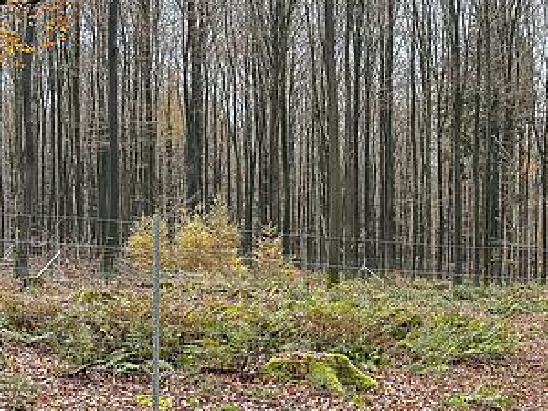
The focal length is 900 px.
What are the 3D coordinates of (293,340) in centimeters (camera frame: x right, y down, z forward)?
(22, 148, 985)

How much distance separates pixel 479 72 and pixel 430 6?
17.9 ft

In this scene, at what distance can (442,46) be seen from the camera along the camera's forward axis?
108ft

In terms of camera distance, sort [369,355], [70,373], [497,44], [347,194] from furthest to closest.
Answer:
[497,44] → [347,194] → [369,355] → [70,373]

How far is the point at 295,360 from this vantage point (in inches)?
358

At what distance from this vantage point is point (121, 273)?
18173 millimetres

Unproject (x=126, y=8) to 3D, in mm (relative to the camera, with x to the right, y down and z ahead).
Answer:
(-5160, -6964, 32663)

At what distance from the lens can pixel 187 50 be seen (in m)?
30.8

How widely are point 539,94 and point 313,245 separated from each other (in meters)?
11.0

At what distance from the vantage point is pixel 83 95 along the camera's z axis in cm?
3873

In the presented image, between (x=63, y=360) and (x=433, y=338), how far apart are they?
481 cm

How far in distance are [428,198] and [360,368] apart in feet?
92.8

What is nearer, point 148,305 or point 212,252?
point 148,305

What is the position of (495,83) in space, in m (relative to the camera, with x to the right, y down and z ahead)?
(7.48, -4.12, 30.11)

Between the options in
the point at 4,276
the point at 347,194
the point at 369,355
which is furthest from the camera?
the point at 347,194

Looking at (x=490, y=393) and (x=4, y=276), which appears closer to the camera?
(x=490, y=393)

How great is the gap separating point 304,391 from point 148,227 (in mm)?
15418

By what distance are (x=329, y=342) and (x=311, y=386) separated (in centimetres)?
156

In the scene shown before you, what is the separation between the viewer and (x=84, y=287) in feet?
42.2

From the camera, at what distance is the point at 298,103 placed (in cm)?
3986

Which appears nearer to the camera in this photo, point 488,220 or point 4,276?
point 4,276

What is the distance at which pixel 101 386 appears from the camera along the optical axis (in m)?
7.97

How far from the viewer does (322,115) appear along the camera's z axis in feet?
110
